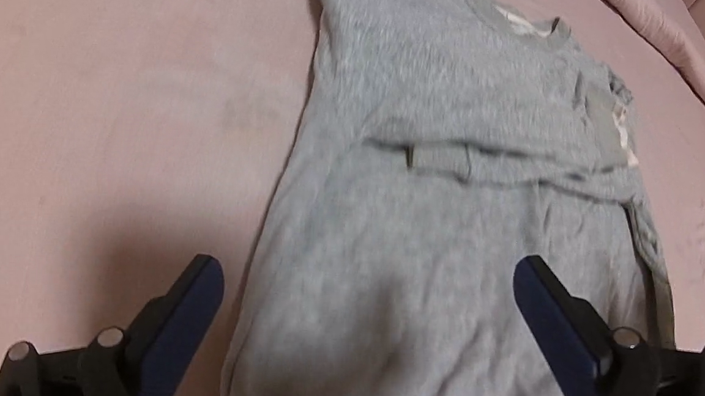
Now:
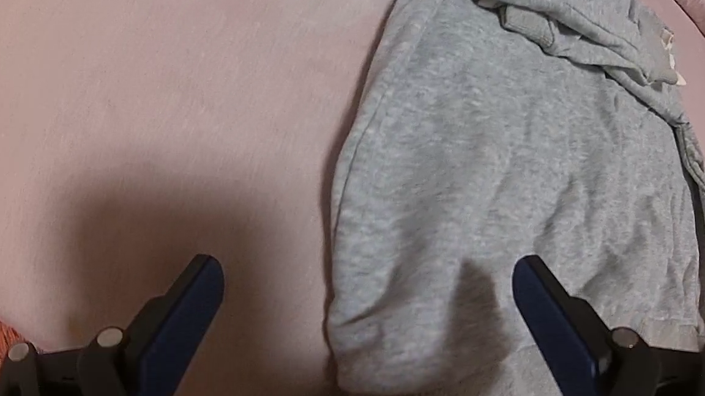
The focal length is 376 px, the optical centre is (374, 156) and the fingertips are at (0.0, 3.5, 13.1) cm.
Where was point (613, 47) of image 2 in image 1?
[545, 158]
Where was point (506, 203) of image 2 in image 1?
[391, 380]
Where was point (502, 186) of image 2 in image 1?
[387, 365]
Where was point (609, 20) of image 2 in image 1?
[542, 126]
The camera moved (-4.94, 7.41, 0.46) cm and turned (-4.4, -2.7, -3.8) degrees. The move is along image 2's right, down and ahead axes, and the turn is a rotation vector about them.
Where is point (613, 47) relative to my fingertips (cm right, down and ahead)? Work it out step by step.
Match in image 1: (545, 158)
Lens distortion: too large to triangulate
Depth ≈ 23.7 cm
Right of the camera ≈ 18.3 cm
Down from the camera ≈ -8.4 cm
From the fingertips = (right, down, depth) - fingertips = (18.3, -8.4, 23.7) - (0.0, 3.5, 13.1) = (18.3, -11.9, 10.6) cm
If I closed now, would that point be between the fingertips? no
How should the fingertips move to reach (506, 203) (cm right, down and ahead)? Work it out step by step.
Match in image 1: (391, 380)
Lens distortion: too large to triangulate
Depth ≈ 16.1 cm
Right of the camera ≈ 5.9 cm
Down from the camera ≈ 2.1 cm
From the fingertips = (right, down, depth) - fingertips = (5.9, 2.1, 16.1) - (0.0, 3.5, 13.1) = (5.9, -1.4, 3.0) cm
If I closed now, would that point be between the fingertips? no
